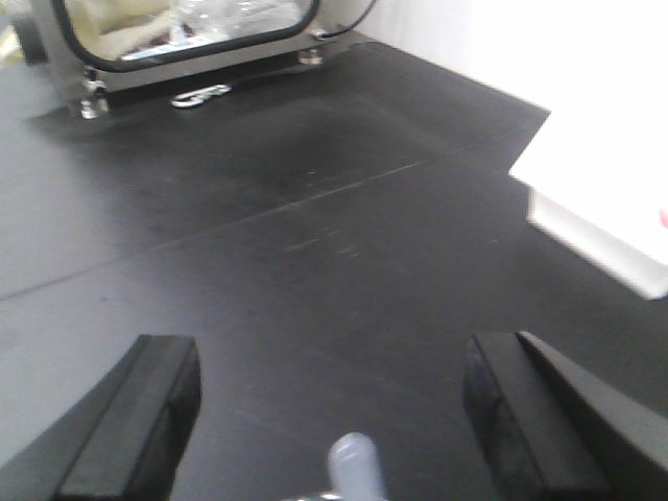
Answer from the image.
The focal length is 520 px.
Looking through the camera, the point at 583,433 is about 83 mm away.
The camera is separated from the point at 566,431 by 85 mm.
Between the point at 527,362 and the point at 209,289, the one lying at greater depth is the point at 209,289.
The point at 640,27 has a depth from the camera of 572 mm.
From where the picture was taken, the point at 191,52 is about 780 mm away.
